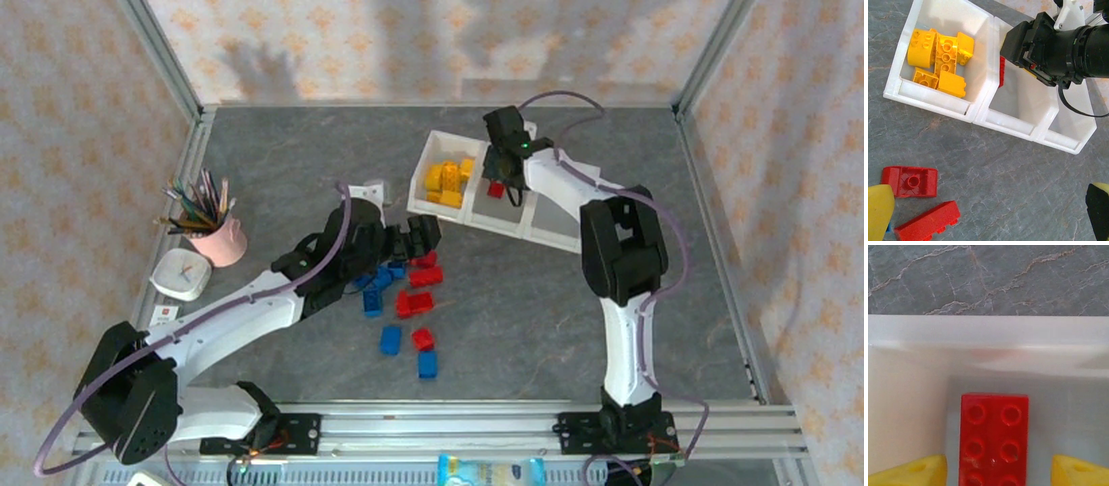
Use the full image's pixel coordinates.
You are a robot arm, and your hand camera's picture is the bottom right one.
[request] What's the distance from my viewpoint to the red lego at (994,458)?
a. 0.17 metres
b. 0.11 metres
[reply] b
